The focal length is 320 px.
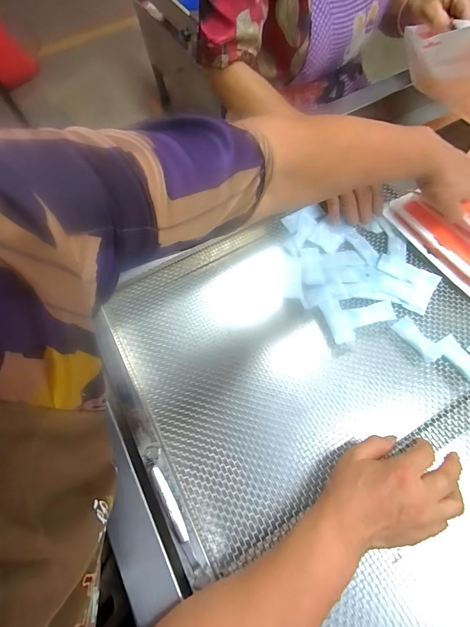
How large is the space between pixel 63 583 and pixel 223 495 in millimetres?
198

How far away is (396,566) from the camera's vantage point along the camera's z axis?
0.34 meters

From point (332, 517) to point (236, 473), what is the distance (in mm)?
112

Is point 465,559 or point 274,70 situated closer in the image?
point 465,559

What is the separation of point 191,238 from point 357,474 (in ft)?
0.91

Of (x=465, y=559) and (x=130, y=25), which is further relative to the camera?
(x=130, y=25)

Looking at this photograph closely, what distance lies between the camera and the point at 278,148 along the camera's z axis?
0.919ft

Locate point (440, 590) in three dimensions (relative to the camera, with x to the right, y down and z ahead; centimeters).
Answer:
(21.0, 28.2, 31.7)

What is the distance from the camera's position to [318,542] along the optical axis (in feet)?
0.94

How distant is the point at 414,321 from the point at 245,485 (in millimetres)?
310

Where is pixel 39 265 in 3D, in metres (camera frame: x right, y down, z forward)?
(-0.097, -0.024, 0.162)

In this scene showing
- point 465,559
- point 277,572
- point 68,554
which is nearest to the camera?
point 68,554

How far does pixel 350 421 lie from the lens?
0.39 metres

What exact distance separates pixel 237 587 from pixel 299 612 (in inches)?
2.11

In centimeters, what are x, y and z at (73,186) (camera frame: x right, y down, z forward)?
(-8.9, -7.0, 17.9)

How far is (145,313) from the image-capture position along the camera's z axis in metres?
0.46

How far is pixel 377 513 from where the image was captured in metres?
0.29

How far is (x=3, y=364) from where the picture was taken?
6.78 inches

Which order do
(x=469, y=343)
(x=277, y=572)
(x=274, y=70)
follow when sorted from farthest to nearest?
(x=274, y=70), (x=469, y=343), (x=277, y=572)

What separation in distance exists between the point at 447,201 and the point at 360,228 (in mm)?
125

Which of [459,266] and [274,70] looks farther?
[274,70]

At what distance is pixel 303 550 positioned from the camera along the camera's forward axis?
28.4cm

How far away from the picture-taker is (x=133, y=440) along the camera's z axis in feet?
1.21
